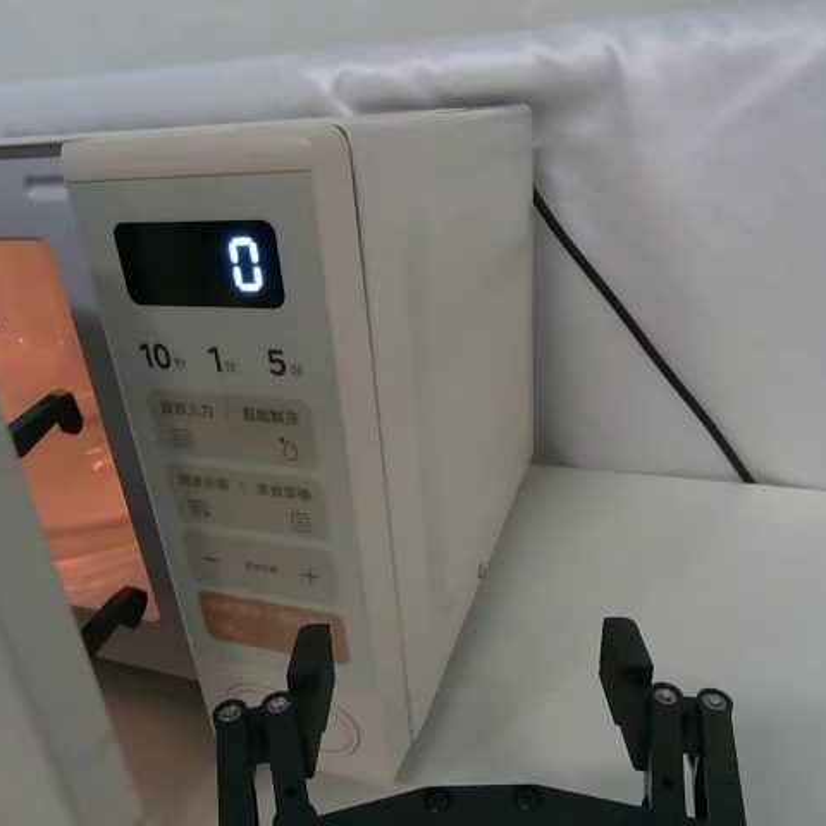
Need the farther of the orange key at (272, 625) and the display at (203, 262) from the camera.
the orange key
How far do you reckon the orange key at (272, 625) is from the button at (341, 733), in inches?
approx. 2.1 in
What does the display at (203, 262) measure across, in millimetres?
approx. 24 mm
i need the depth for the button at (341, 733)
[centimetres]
approx. 25.8 cm
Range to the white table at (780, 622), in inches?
approx. 14.1 in
